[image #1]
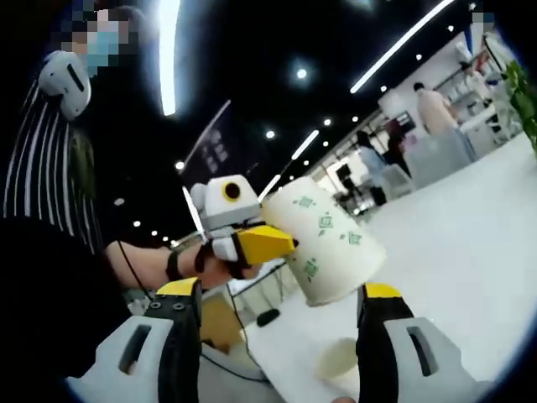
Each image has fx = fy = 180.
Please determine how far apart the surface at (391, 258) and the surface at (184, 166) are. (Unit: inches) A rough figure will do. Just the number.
44
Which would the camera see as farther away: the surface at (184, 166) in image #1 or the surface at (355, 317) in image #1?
surface at (184, 166) in image #1
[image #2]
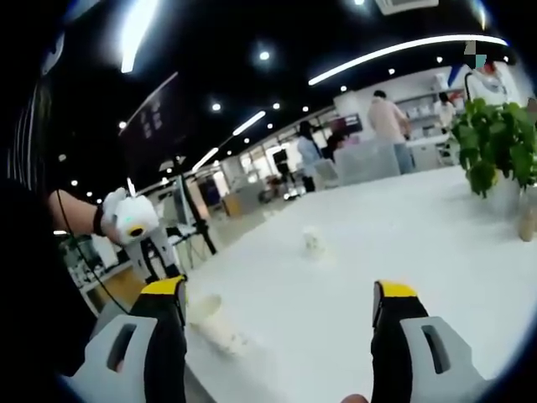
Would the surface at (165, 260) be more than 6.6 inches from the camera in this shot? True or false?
true
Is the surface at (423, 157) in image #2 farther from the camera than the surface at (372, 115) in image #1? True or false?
false
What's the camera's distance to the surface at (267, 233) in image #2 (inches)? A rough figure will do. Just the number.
32
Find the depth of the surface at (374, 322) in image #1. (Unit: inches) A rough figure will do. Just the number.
2
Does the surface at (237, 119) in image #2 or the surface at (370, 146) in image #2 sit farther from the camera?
surface at (237, 119) in image #2
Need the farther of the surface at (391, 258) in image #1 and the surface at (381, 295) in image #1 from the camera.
surface at (391, 258) in image #1
